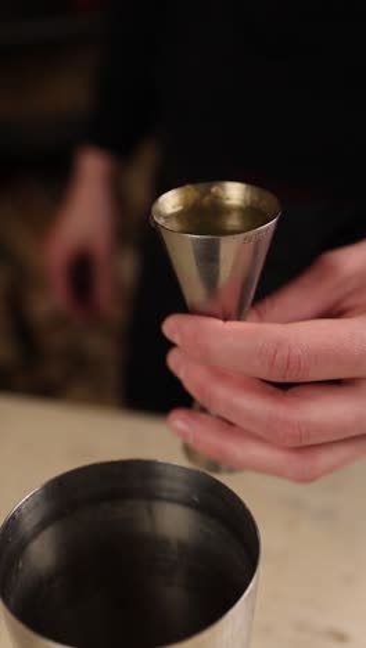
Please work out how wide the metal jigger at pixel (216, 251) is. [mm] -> 35 mm
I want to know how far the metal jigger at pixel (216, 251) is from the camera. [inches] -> 16.5 in
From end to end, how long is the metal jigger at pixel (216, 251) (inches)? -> 3.9 in
